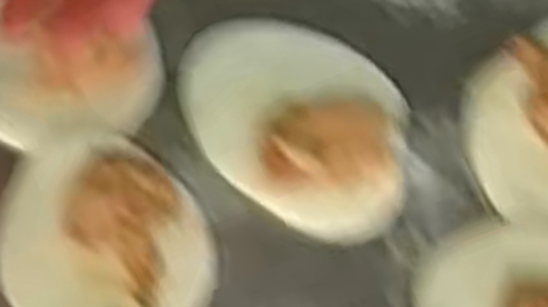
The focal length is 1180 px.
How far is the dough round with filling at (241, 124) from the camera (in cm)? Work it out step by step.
Endpoints: (183, 115), (409, 115)
Actual size ≈ 9.9 cm
Apparent size = 409 − 183 = 226 px
Distance from the camera = focal length × actual size ÷ apparent size = 1180 × 9.9 ÷ 226 = 51.7 cm
